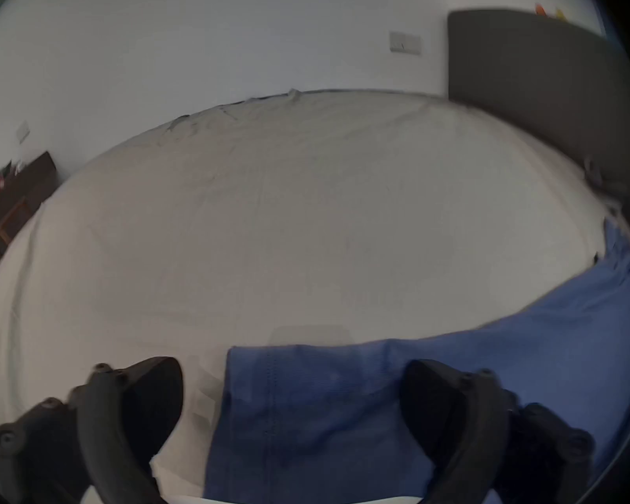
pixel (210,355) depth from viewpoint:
102 millimeters.
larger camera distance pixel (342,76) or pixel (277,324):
Pixel (342,76).
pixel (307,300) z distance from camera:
125 millimeters.
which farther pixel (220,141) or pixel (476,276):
Pixel (220,141).
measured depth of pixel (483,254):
141 millimeters.
